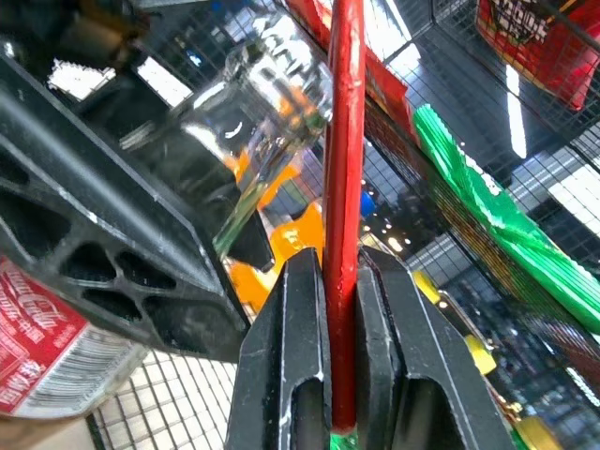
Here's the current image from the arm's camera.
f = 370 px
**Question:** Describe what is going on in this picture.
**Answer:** Black gripper fingers are closed around or just beside a long red piece that runs up to the top of the picture. Around it are a red drink can, something clear and shiny, some orange shapes and a bright green package. Dark wire mesh and bright ceiling lights show in the background, as if the view is tilted upward in a shop or similar indoor space.

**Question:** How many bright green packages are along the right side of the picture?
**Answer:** There is one bright green package.

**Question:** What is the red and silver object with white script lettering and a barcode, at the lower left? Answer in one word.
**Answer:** Can

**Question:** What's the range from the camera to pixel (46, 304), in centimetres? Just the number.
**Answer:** 8.8

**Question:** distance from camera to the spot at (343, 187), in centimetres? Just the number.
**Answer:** 7.0

